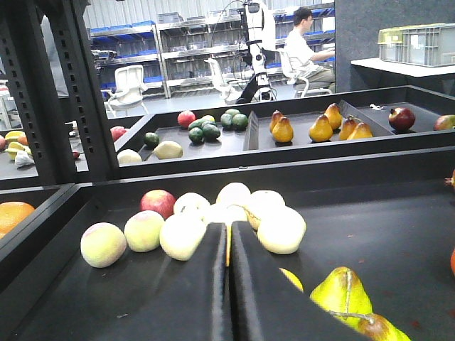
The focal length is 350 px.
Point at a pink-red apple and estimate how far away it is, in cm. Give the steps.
Pixel: (187, 116)
Edge pixels: (180, 124), (191, 112)
Span in pixels = sqrt((191 - 180)**2 + (124 - 112)**2) = 16 px
Physical span ~ 7.6 cm
Distance from the camera = focal length * physical span / span in pixels = 350 * 7.6 / 16 = 166.2 cm
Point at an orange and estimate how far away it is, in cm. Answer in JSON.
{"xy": [13, 211], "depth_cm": 73.6}
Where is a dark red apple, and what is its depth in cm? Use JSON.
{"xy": [402, 118], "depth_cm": 114.1}
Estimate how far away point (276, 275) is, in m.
0.084
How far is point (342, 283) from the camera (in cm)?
41.3
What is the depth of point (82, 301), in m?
0.561
